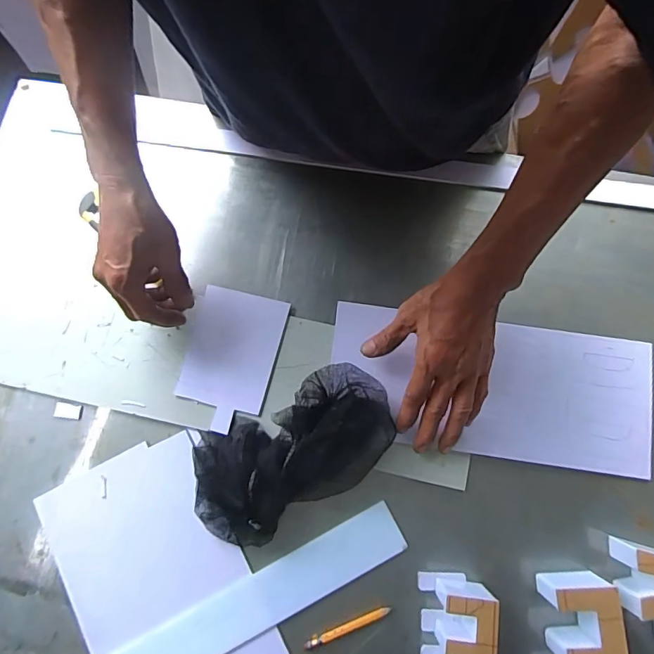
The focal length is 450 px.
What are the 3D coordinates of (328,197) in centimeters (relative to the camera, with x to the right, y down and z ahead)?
(0.1, -14.8, 51.9)

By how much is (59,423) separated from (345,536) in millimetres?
325

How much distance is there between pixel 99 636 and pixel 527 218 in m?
0.555

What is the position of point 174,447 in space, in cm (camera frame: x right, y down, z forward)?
(-16.0, 12.7, 47.5)

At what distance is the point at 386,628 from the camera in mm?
440

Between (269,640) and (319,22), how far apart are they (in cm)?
51.0

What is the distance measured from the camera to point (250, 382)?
480mm

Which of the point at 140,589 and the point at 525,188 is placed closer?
the point at 525,188

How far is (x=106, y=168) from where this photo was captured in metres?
0.372

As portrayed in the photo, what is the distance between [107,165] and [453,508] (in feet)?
1.480

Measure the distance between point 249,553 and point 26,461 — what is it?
0.256 m

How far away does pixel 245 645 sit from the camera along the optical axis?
1.436 ft

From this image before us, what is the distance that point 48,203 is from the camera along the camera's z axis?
21.78 inches

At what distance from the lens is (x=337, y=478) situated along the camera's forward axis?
0.431 metres

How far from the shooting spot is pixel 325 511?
1.534 ft

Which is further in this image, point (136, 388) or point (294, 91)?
point (136, 388)

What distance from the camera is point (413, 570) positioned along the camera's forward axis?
451 mm

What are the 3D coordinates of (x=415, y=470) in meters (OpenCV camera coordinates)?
(0.092, 0.148, 0.467)

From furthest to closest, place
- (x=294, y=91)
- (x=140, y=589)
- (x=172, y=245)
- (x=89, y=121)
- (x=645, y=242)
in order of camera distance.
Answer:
(x=645, y=242) → (x=140, y=589) → (x=172, y=245) → (x=89, y=121) → (x=294, y=91)

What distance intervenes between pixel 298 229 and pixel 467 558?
15.40 inches

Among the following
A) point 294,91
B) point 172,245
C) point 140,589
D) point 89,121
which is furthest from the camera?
point 140,589

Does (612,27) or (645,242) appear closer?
(612,27)

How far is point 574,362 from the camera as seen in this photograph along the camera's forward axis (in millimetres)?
474
